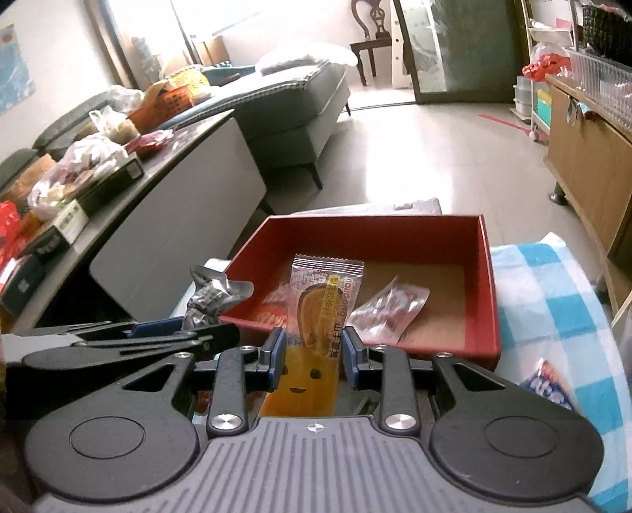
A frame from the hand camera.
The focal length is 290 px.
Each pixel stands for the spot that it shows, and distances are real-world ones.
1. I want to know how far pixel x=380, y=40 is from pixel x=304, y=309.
263.4 centimetres
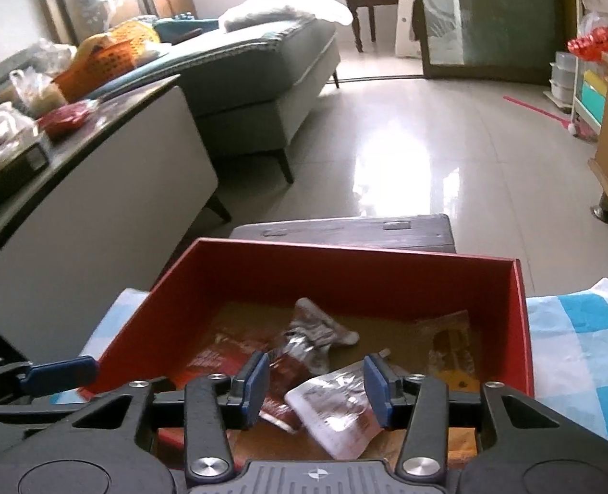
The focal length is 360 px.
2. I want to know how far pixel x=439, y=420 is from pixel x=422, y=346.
21.0 centimetres
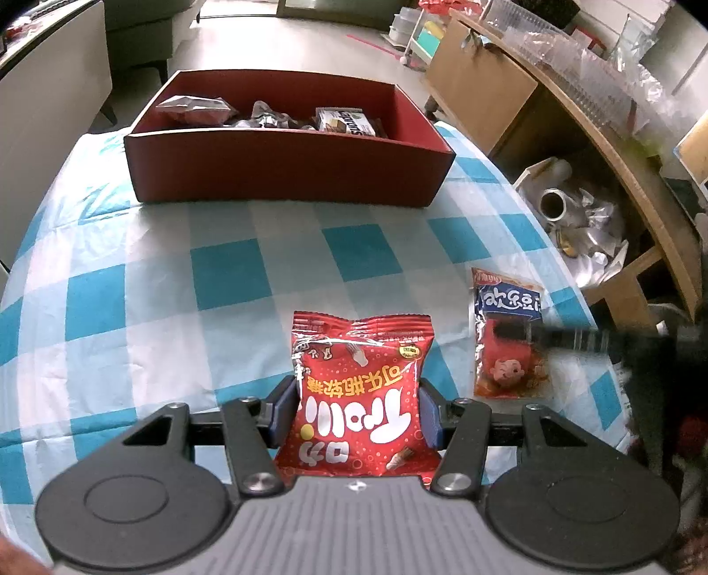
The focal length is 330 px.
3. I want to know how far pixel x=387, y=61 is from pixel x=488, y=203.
120.3 centimetres
